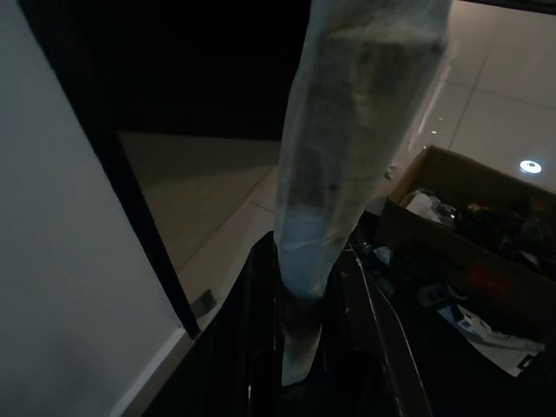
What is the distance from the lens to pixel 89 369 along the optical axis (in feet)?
1.71

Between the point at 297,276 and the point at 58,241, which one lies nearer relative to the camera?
the point at 297,276

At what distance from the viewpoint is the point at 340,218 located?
6.2 centimetres

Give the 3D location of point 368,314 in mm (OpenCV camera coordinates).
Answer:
(18, 21, 68)

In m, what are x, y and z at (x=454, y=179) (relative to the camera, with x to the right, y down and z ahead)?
(0.498, -0.088, 0.977)

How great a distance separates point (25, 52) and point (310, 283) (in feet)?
1.08

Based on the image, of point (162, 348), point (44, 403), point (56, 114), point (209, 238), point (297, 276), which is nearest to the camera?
point (297, 276)

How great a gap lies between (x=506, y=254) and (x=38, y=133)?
0.92 metres

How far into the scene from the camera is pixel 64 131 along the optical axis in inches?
13.17

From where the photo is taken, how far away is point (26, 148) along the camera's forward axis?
0.31 m

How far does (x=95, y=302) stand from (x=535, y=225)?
1.01m

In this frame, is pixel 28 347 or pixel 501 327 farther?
pixel 501 327

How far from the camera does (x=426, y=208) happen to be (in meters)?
0.94

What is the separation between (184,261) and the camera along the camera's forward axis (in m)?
0.90

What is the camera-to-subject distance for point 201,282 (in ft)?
2.85

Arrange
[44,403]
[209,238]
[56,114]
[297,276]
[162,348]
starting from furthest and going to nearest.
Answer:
[209,238] → [162,348] → [44,403] → [56,114] → [297,276]

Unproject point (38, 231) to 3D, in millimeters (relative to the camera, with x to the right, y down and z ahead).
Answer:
(-251, 22, 356)

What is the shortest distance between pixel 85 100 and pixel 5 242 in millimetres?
158

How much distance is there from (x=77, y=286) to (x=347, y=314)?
1.507 feet

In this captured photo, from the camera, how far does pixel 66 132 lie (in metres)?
0.34

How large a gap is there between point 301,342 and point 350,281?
0.03 meters

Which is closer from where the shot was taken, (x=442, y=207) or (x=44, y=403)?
(x=44, y=403)

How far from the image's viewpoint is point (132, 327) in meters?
0.57
